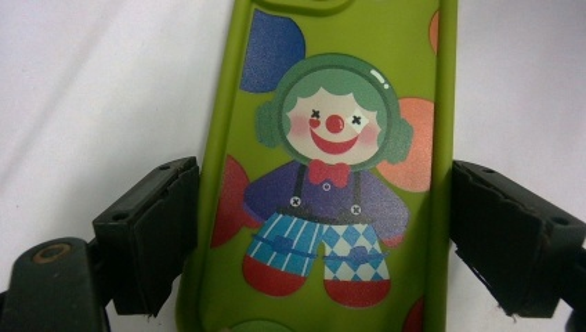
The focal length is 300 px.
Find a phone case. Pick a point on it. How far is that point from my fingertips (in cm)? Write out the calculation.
Where the fingertips would meet: pixel (318, 186), depth: about 11.4 cm
Phone case: pixel (318, 257), depth: about 8.0 cm
Ahead = object depth - fingertip depth = 8.0 - 11.4 = -3.4 cm
Right of the fingertips: about -0.3 cm
Down from the fingertips: about 1.7 cm
Total distance = sqrt(ahead^2 + right^2 + down^2) = sqrt((-3.4)^2 + (-0.3)^2 + 1.7^2) = 3.8 cm
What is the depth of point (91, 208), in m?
0.100
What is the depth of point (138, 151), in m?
0.104
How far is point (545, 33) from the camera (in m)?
0.114
